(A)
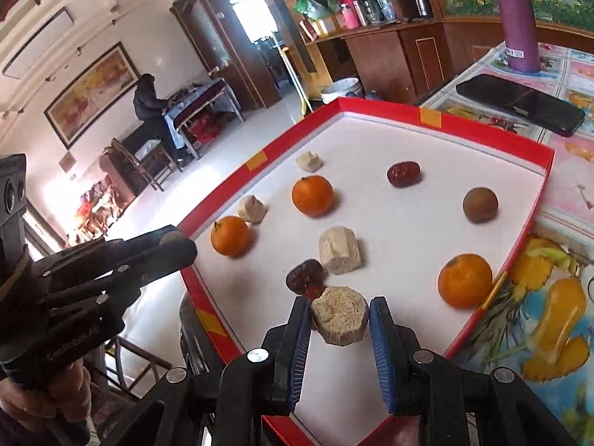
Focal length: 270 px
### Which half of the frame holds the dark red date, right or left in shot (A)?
right

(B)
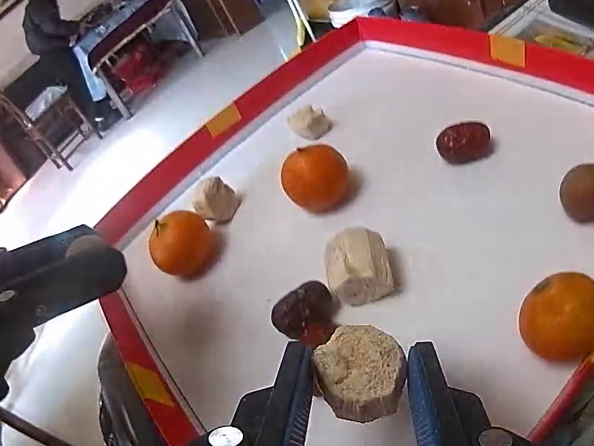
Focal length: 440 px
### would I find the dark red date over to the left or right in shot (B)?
right

